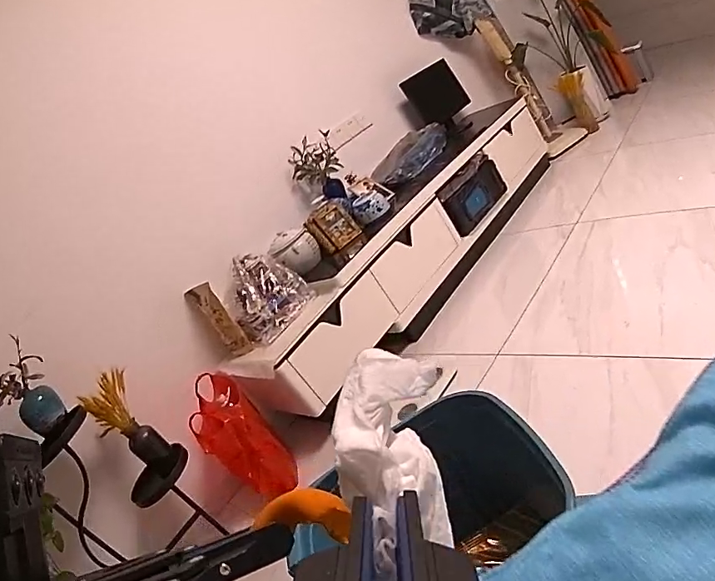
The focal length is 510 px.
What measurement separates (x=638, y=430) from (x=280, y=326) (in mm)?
1182

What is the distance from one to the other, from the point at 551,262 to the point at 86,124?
179.8 centimetres

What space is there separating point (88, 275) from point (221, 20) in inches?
48.65

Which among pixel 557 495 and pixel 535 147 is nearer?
pixel 557 495

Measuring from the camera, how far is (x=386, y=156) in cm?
241.5

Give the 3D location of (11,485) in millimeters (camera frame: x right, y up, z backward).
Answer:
(-148, -74, -168)

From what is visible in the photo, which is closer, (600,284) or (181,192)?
(600,284)

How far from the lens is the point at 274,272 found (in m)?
1.816

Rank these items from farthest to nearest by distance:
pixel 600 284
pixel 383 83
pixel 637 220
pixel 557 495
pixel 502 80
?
pixel 502 80
pixel 383 83
pixel 637 220
pixel 600 284
pixel 557 495

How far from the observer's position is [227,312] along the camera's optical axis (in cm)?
173.9

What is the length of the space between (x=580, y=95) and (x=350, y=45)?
4.711ft

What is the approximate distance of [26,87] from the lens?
1.463 m

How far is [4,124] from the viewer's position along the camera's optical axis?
140.9cm

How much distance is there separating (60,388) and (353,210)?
1265 millimetres

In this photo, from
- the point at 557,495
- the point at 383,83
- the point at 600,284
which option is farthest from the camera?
the point at 383,83

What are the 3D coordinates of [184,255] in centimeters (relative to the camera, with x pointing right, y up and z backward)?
(-61.9, 13.9, -176.7)

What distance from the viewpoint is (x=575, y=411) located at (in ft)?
3.888

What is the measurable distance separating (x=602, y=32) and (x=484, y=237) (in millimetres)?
1907

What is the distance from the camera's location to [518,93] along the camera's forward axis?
9.325ft

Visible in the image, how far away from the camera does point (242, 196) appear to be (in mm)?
1938

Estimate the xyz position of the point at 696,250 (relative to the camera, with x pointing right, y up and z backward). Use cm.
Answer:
(109.2, 17.9, -140.6)

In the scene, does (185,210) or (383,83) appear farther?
(383,83)

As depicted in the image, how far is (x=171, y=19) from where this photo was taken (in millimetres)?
1830
